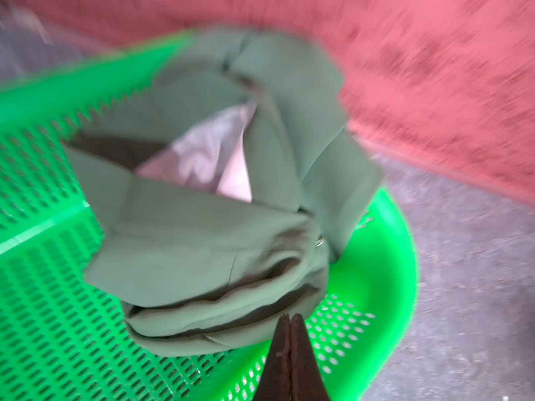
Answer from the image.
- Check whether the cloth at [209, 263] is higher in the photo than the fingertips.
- Yes.
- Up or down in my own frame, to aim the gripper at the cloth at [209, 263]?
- Down.
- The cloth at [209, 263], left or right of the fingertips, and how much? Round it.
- 6 cm left.
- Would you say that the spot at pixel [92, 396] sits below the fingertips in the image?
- Yes.
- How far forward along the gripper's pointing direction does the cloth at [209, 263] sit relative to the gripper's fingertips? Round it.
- 7 cm.
